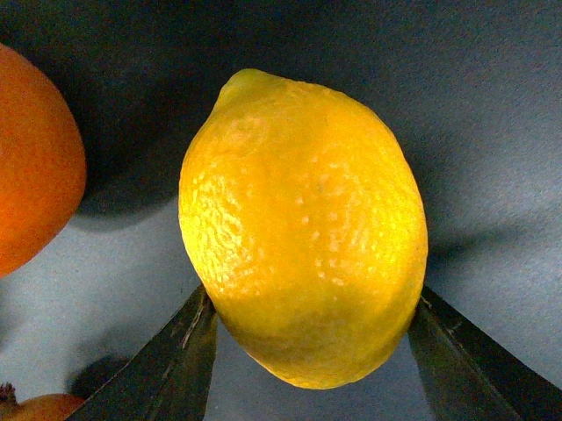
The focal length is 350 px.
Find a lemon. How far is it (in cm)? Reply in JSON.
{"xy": [302, 227], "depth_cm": 6.9}
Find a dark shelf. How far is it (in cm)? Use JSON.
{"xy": [492, 115], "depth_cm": 10.1}
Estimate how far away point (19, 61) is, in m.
0.107
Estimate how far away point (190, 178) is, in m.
0.078
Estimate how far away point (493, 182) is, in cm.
10.6
